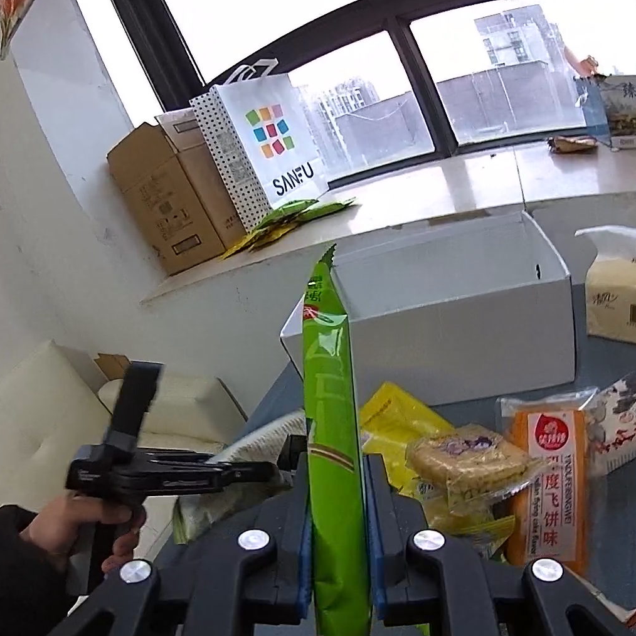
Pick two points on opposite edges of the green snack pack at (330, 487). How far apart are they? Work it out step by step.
Actual size ≈ 1.3 cm
Edge pixels: (309, 489), (363, 485)
Size in the image = √((363 - 309)² + (489 - 485)²) = 54 px
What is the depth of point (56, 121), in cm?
63.5
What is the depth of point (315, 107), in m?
0.95
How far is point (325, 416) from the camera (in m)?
0.10
